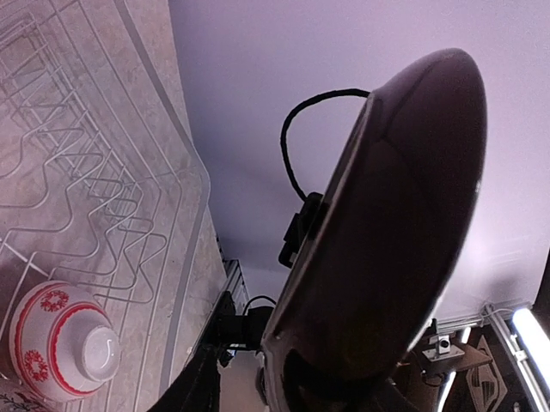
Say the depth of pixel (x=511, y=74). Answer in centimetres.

Approx. 50.2 centimetres

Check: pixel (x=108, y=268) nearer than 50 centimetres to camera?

Yes

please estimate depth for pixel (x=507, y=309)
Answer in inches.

Approx. 27.9 inches

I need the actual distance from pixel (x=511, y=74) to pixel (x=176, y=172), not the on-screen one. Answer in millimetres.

Approx. 760 millimetres

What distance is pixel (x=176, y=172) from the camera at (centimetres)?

Approx. 52.7 centimetres

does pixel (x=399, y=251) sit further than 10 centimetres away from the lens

No

